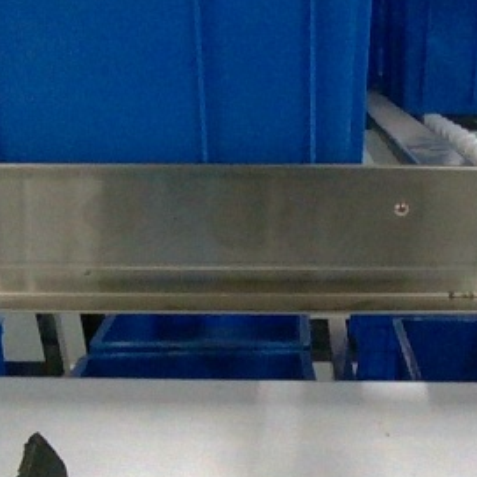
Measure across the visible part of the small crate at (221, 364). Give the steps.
True span ~ 34.6 cm
Endpoints: (78, 364), (311, 364)
Apparent span = 311 - 78 = 233 px
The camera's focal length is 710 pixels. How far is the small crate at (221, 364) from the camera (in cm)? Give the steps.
Depth = focal length * true span / apparent span = 710 * 34.6 / 233 = 105.4 cm
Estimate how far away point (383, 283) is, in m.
0.474
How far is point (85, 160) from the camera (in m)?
0.447
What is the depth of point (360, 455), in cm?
47.9
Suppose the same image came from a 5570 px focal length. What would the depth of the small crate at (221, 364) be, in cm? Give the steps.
Depth = focal length * true span / apparent span = 5570 * 34.6 / 233 = 827.1 cm
